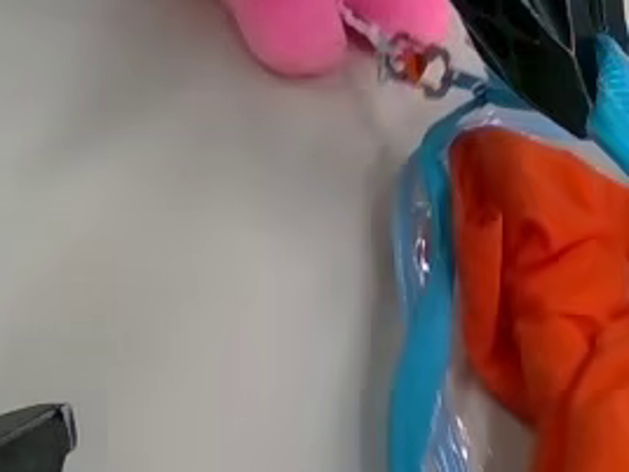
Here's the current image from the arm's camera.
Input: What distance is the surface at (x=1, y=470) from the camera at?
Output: 0.082 m
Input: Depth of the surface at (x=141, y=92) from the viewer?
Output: 0.274 m
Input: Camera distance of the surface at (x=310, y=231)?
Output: 0.248 m
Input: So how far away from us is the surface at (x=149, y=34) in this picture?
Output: 0.292 m
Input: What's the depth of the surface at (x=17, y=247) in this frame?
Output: 0.228 m
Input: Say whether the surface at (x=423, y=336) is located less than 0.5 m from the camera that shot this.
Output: yes
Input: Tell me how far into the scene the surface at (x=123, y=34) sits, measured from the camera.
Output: 0.290 m
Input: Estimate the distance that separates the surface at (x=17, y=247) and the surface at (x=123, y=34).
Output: 0.090 m
